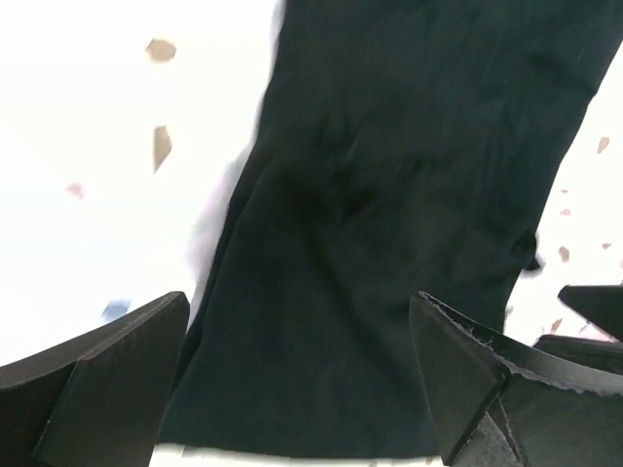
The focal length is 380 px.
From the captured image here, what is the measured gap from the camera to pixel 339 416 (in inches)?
10.58

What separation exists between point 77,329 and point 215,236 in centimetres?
8.4

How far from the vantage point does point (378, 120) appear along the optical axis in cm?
23.0

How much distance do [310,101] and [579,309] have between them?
0.234 meters

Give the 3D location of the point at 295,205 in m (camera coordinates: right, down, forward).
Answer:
(-0.013, -0.018, 0.222)

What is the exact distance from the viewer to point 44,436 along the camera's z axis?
0.224ft

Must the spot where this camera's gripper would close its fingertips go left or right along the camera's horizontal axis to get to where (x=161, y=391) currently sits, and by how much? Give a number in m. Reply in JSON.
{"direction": "left", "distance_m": 0.042}

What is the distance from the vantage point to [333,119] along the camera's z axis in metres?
0.219

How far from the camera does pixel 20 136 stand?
6.61 inches

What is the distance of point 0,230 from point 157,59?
0.107 m

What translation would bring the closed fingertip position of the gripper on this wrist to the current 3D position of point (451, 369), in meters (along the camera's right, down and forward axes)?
(0.044, 0.012, -0.046)

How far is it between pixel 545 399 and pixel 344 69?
0.198m

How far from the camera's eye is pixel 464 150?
0.266m

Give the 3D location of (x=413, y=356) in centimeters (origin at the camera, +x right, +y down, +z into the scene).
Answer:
(7.2, 9.1, 28.7)

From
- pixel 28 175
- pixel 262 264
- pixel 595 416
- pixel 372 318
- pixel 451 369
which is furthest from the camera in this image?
pixel 372 318

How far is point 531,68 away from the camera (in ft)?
0.902

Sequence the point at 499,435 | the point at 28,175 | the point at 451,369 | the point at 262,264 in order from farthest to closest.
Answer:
the point at 262,264 → the point at 28,175 → the point at 451,369 → the point at 499,435

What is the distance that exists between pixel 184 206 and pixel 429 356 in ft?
0.474

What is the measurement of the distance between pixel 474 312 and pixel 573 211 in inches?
5.32

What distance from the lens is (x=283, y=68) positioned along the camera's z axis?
0.669 ft

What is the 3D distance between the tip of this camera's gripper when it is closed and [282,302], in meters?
0.085

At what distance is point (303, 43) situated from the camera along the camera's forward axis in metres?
0.203

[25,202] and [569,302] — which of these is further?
[569,302]

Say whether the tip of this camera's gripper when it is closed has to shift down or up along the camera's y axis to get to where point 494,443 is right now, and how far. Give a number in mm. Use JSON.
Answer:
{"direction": "down", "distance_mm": 19}

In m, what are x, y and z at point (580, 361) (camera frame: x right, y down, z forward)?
(0.130, 0.062, 0.185)

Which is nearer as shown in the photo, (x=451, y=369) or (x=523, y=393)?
(x=523, y=393)

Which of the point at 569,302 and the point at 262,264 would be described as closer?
the point at 262,264
